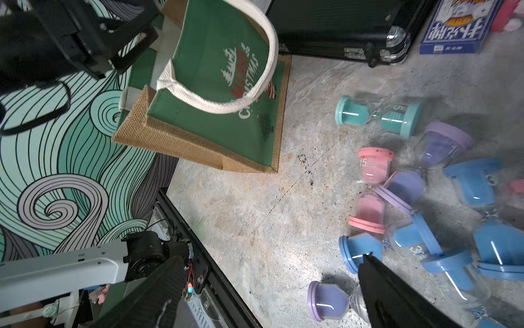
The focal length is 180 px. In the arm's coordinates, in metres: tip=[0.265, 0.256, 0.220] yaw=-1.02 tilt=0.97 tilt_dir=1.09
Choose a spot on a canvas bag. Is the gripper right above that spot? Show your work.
Canvas bag: pixel (226, 141)
Where the gripper would land: (356, 245)
Gap right in the picture ≈ -0.150 m
Gap up in the picture ≈ 0.140 m
Picture right, in the arm's axes = (cos(yaw), sin(yaw)) = (cos(-1.02), sin(-1.02)) = (0.523, -0.852)
Picture up, in the arm's axes = (-sin(yaw), cos(yaw)) = (0.852, 0.523)
Move = gap right × picture right + gap up × picture up = -0.150 × (0.523, -0.852) + 0.140 × (0.852, 0.523) = (0.041, 0.201) m
Goal = tip + move = (0.265, 0.256) + (0.041, 0.201) = (0.306, 0.457) m
Distance to move = √(0.041² + 0.201²) = 0.205 m
Lined up (within 0.02 m)? 0.205 ≥ 0.02, so no
